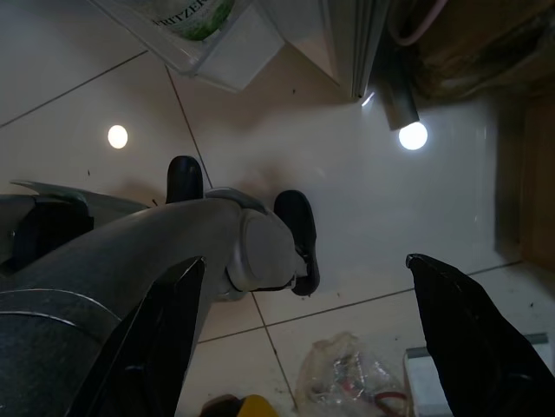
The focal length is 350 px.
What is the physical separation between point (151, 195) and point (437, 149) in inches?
20.43

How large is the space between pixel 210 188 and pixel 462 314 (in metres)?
0.593

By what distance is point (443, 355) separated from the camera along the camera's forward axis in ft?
0.301

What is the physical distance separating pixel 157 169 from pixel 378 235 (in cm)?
42.4

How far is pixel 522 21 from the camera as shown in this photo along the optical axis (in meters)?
0.296

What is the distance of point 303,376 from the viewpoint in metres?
0.665

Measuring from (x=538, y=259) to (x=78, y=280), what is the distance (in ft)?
1.890

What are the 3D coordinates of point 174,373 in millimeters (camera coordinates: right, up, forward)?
(-25, -42, 86)

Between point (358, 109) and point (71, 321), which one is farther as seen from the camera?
point (358, 109)

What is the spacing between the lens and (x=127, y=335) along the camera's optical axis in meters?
0.075

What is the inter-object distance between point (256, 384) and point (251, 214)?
0.513 meters

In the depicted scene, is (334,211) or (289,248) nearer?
(289,248)

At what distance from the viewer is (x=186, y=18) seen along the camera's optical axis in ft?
0.706

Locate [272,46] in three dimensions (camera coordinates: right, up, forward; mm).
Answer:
(-4, 130, 291)

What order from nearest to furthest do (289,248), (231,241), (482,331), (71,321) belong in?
(482,331)
(71,321)
(231,241)
(289,248)

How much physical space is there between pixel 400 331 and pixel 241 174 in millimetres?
397

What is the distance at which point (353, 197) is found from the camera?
23.81 inches

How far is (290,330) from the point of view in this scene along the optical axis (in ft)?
2.162

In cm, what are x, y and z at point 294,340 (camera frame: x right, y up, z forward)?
(3.1, -26.1, 66.0)

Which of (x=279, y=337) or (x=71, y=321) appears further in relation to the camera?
(x=279, y=337)

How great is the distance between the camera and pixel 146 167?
2.183 feet

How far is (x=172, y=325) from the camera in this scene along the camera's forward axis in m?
0.085

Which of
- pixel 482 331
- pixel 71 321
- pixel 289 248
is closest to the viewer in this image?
pixel 482 331
